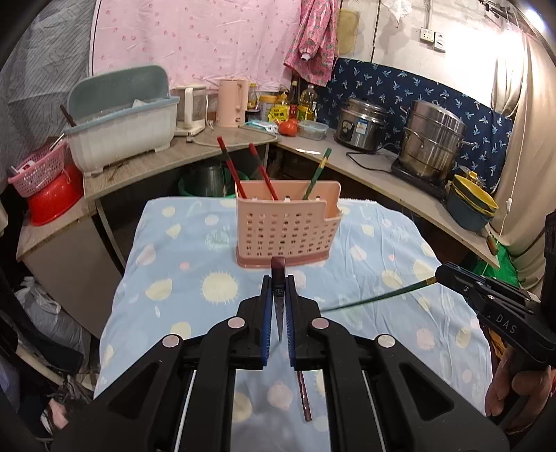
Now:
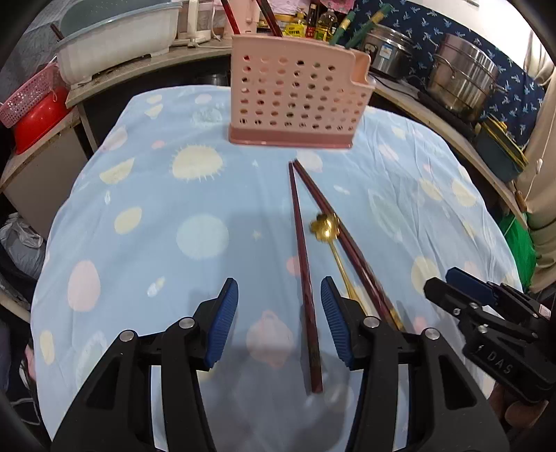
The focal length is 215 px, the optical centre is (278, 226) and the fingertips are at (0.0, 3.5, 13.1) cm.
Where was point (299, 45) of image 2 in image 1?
[285, 204]
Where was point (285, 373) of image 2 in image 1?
[290, 412]
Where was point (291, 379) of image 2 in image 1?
[293, 415]
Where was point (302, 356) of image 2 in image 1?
[298, 402]
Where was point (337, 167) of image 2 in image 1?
[316, 280]
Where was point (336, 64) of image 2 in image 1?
[313, 211]
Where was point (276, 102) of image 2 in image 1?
[271, 242]
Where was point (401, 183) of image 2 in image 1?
[365, 282]
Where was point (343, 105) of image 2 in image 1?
[319, 235]
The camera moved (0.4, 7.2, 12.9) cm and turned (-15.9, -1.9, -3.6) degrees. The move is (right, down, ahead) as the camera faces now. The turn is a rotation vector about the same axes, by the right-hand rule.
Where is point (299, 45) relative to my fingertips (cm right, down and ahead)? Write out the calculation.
In image 1: (285, 204)
Lens distortion: too large to triangulate
Estimated depth ≈ 16.2 cm
Right of the camera ≈ 2.1 cm
Down from the camera ≈ -18.7 cm
Offset = (right, down, depth) - fingertips = (2.1, -18.7, 16.2) - (0.0, 3.5, 13.1) = (2.1, -22.2, 3.1) cm
Between the fingers? no
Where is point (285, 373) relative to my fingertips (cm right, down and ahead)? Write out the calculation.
In image 1: (290, 412)
Lens distortion: too large to triangulate
Estimated depth ≈ 12.7 cm
Right of the camera ≈ 0.5 cm
Down from the camera ≈ 10.6 cm
Offset = (right, down, depth) - fingertips = (0.5, 10.6, 12.7) - (0.0, 3.5, 13.1) = (0.5, 7.1, -0.4) cm
Between the fingers? no
